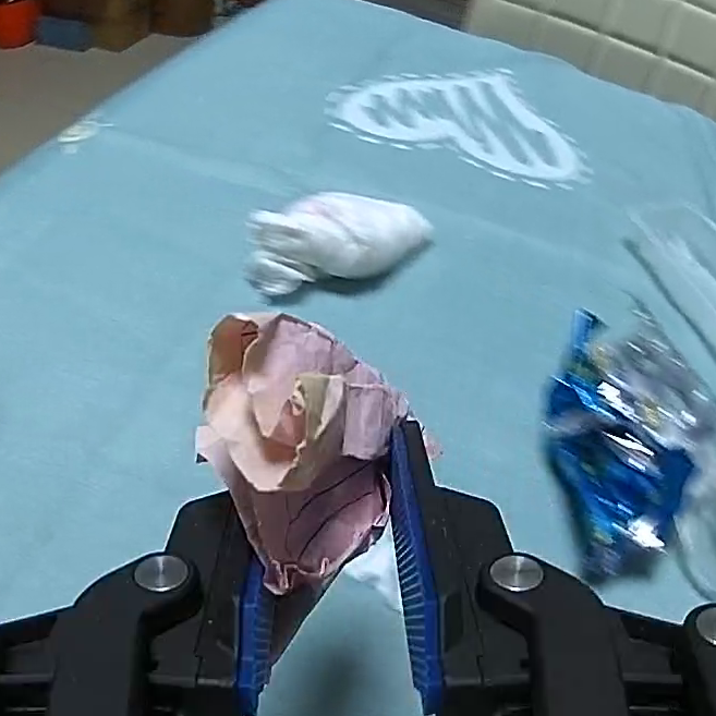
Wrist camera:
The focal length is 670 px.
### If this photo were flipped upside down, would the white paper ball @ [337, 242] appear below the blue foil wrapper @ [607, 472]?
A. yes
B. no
A

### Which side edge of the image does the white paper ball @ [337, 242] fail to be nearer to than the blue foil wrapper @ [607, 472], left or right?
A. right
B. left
A

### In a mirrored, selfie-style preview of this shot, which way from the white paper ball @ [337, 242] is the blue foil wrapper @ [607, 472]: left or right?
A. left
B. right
A

